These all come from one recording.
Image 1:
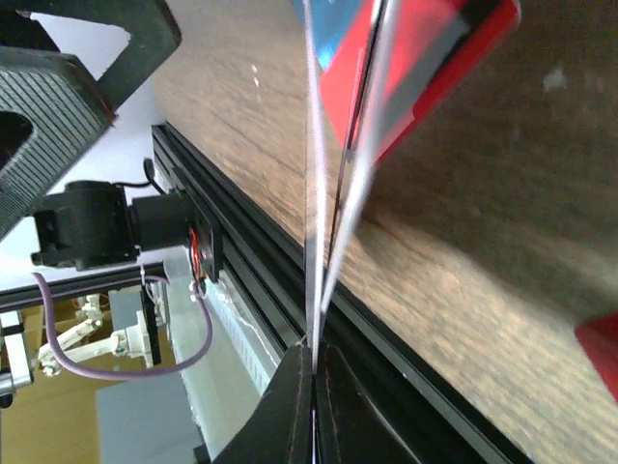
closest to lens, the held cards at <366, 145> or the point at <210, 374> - the held cards at <366, 145>
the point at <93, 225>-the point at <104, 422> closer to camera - the point at <93, 225>
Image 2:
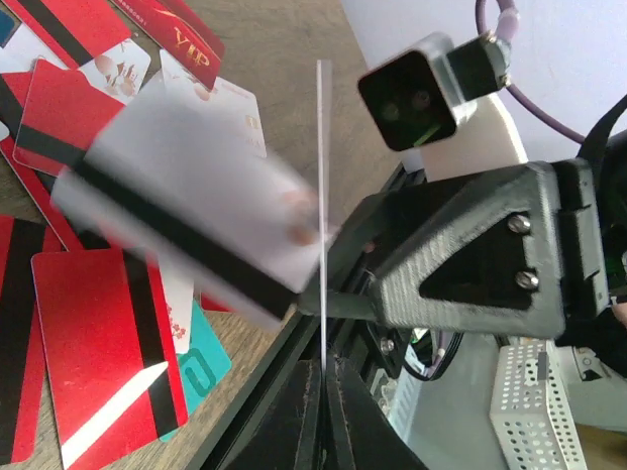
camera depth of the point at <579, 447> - 71 centimetres
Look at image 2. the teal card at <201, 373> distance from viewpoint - 20 centimetres
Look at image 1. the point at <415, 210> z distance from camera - 14 centimetres
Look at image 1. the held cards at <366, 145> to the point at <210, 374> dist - 48 centimetres
